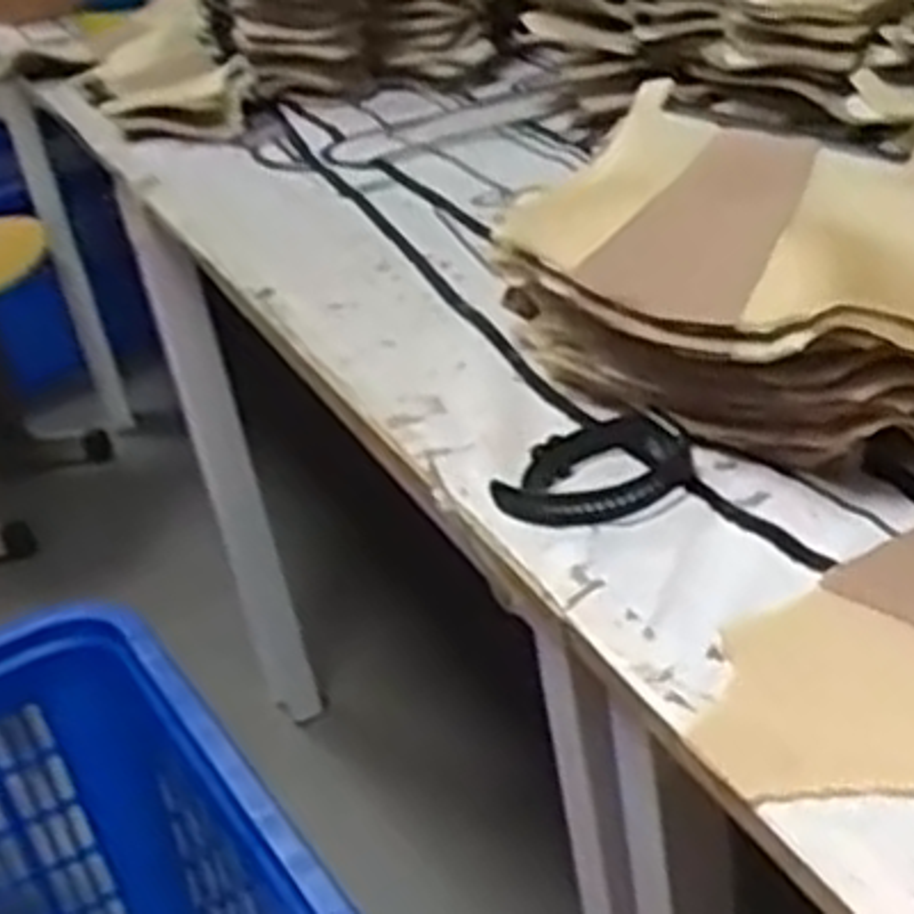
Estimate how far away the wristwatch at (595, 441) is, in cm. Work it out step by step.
Endpoints: (498, 508), (688, 441)
Physical size ~ 10.3 cm
Size in pixels = sqrt((688 - 498)**2 + (508 - 441)**2) = 201 px
Focal length ~ 1390 px
Depth = focal length * physical size / size in pixels = 1390 * 10.3 / 201 = 71.2 cm
